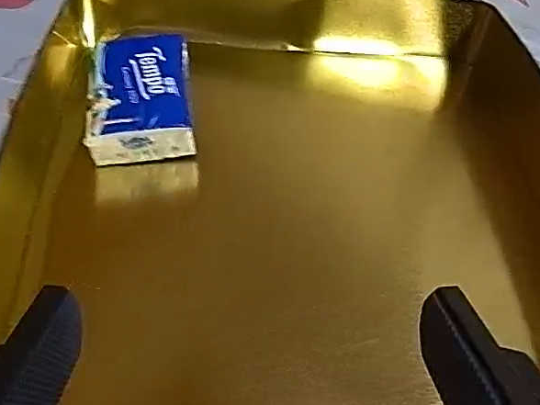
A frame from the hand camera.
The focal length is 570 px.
Q: The gold tray at 309,232 — depth? Round it. Say it as you would aloud.
A: twenty-seven centimetres
Q: With the gripper opened to 9.1 centimetres, will the blue tissue pack at 143,99 fit between the fingers? (yes/no)
A: yes
Q: How far does the blue tissue pack at 143,99 lie from the point of view of this shot? Round it. Say it as you would aloud.
A: twenty-eight centimetres
